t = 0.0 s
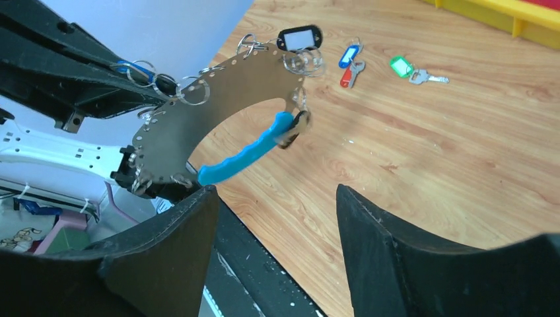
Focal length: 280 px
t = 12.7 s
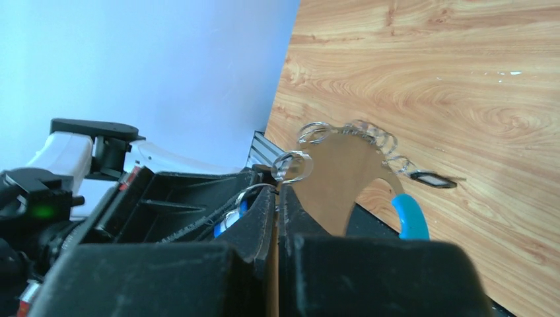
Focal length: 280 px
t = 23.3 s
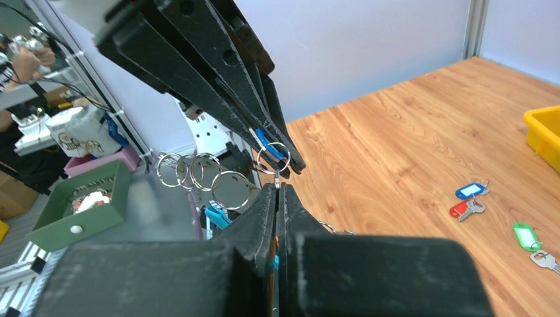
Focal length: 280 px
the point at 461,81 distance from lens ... 74.3 centimetres
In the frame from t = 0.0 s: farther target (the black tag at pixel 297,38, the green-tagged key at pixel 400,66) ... The green-tagged key
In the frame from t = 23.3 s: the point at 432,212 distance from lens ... 47.8 centimetres
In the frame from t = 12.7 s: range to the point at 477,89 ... 30.4 centimetres
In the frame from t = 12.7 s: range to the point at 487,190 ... 28.4 centimetres
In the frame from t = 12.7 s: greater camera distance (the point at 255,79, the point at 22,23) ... The point at 255,79
